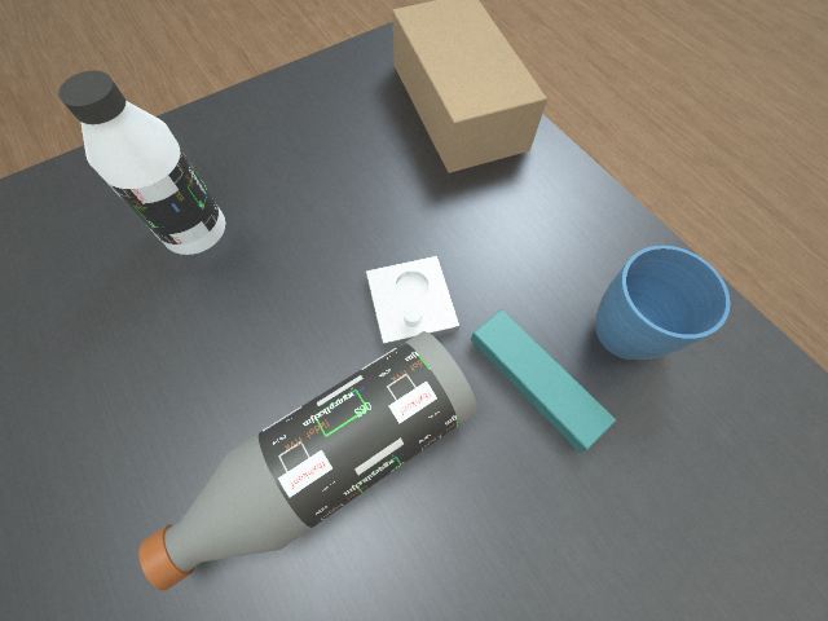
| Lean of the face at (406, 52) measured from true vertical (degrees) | 1 |
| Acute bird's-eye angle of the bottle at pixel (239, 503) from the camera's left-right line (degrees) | 34 |
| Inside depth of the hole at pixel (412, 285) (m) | 0.007 |
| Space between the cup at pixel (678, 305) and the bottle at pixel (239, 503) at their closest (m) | 0.112 |
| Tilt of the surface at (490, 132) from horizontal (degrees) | 90 |
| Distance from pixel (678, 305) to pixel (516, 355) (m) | 0.125 |
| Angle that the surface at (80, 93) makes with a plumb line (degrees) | 90 |
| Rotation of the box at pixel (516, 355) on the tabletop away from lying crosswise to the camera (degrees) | 50 |
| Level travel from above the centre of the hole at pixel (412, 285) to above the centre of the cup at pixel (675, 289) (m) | 0.171 |
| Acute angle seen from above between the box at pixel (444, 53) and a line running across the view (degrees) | 70 |
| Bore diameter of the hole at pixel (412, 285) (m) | 0.027 |
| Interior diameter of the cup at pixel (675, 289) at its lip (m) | 0.062 |
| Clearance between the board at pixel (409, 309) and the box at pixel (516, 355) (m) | 0.012 |
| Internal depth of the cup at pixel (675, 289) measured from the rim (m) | 0.067 |
